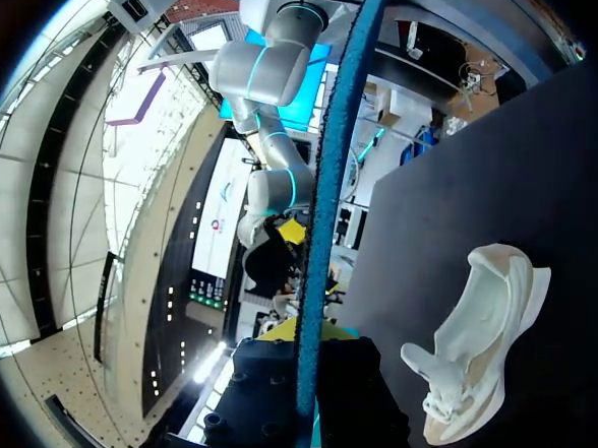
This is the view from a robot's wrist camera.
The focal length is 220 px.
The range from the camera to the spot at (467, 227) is 12.2in.
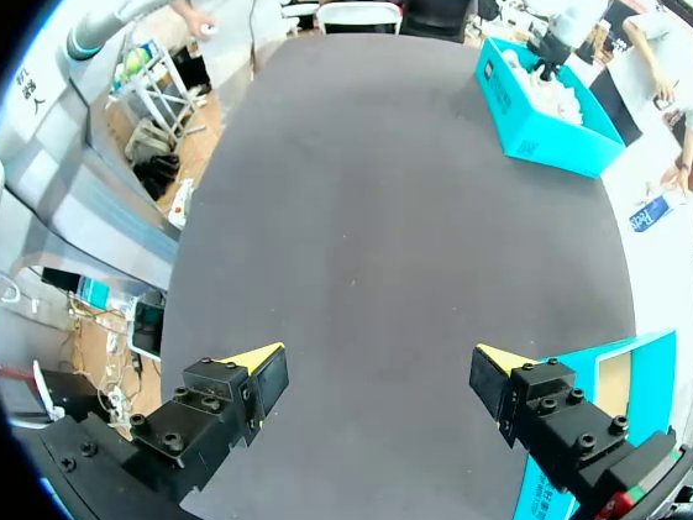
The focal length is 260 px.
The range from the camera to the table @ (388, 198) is 16.7in.
